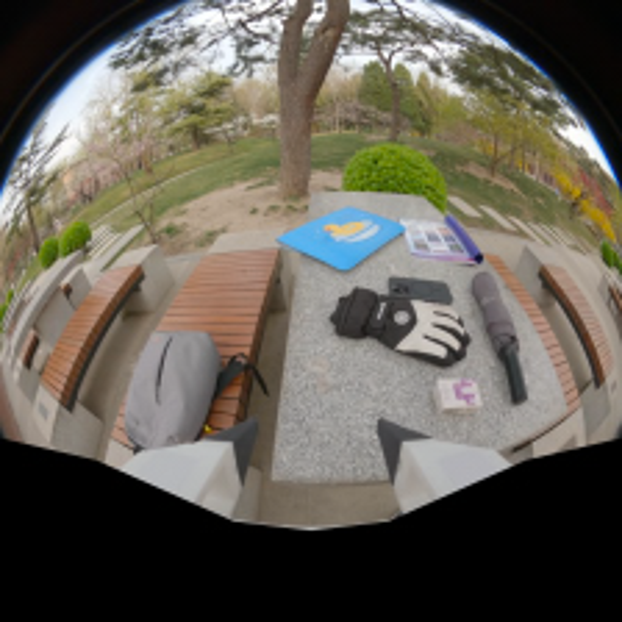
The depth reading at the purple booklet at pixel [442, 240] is 0.67 m.
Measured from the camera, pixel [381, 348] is 0.40 m away.
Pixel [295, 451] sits 0.28 m from the camera.
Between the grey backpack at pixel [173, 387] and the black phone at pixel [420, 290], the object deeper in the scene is the grey backpack.
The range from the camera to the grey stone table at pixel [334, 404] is 0.33 m.
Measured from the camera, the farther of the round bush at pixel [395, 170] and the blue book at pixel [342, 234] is the round bush.
